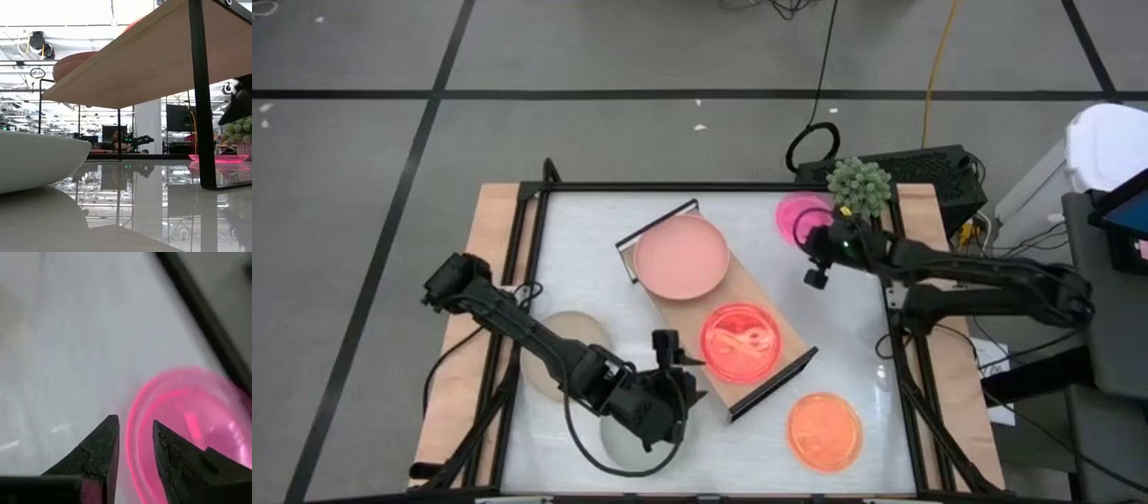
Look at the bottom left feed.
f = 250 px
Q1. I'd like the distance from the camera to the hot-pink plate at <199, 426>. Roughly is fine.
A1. 9 in

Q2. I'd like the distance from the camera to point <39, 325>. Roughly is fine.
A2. 8 in

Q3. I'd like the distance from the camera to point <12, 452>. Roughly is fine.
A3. 6 in

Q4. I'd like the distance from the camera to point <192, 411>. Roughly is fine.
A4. 9 in

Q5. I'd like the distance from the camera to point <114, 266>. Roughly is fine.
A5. 11 in

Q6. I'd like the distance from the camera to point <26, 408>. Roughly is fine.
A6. 7 in

